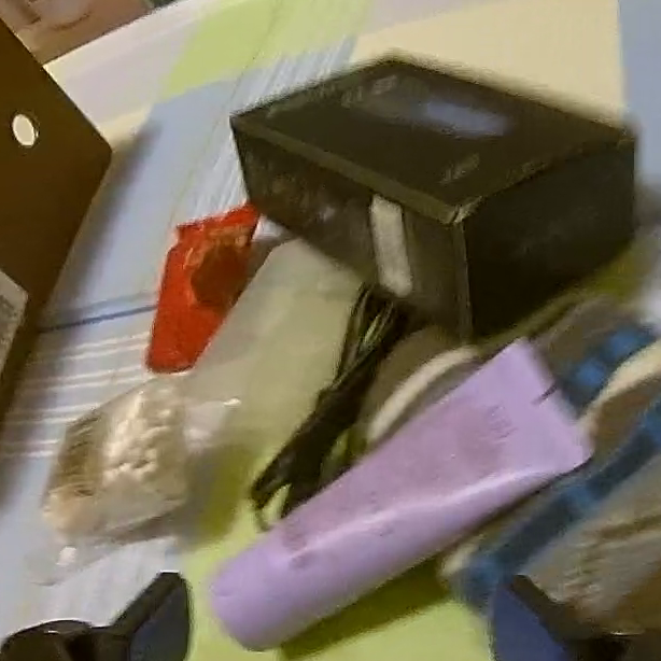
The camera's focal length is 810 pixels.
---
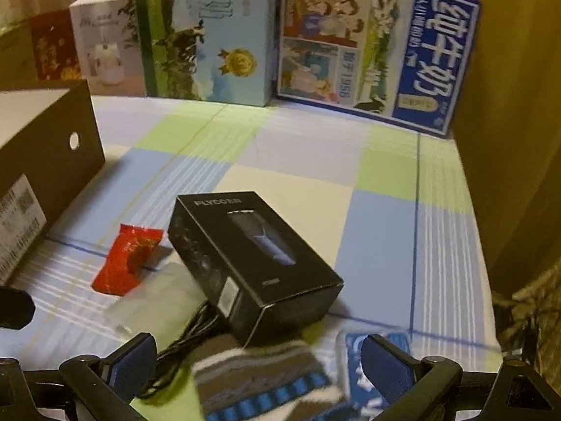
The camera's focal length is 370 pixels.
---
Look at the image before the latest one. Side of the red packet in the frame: left.
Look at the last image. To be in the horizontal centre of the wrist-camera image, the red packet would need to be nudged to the right.
